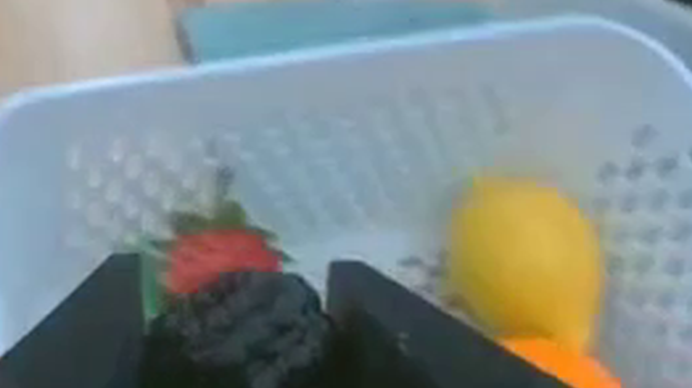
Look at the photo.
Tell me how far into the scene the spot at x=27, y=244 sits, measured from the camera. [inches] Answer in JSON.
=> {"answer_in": 8.6}
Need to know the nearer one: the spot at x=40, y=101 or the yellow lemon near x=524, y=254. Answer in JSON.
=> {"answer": "spot at x=40, y=101"}
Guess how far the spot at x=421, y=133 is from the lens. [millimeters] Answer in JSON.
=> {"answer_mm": 268}
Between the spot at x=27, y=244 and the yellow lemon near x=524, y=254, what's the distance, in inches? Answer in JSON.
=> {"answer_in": 5.6}
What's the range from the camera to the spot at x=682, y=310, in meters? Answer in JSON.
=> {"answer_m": 0.265}
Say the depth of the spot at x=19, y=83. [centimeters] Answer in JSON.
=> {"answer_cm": 30.5}
